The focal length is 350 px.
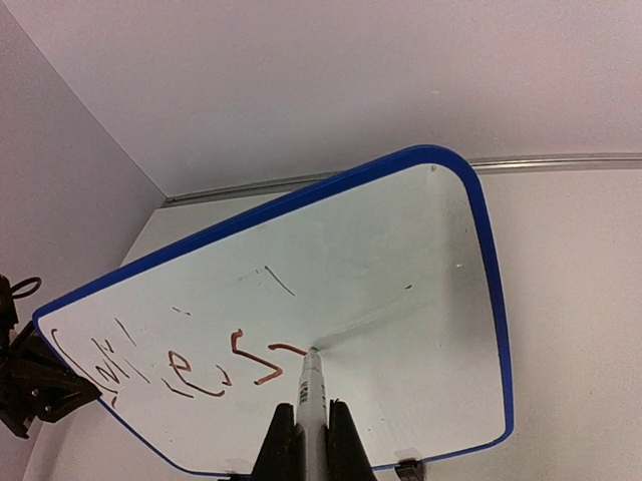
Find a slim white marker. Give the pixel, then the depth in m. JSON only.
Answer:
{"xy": [311, 386], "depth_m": 0.112}

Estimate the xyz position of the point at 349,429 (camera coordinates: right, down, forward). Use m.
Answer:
(0.009, 0.047, 0.078)

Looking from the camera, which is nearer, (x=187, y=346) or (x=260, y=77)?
(x=187, y=346)

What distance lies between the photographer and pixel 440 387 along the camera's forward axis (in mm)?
166

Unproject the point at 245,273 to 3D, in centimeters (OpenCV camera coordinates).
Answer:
(-2.9, 1.3, 14.5)

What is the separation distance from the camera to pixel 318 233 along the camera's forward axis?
13.1 cm

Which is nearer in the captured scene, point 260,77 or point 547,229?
point 547,229

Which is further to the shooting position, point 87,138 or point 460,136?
point 87,138

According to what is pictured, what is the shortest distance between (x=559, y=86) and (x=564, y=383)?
0.997ft

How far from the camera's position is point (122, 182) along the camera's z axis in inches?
25.57

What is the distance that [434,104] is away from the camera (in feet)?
1.228

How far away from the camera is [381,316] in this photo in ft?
0.483

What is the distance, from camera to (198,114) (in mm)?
506

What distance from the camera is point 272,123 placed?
0.480 meters

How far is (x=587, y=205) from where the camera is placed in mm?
286

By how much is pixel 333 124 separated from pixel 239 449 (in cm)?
39.6

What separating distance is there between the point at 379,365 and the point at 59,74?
0.740 m

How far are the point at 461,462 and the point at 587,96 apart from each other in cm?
39.1
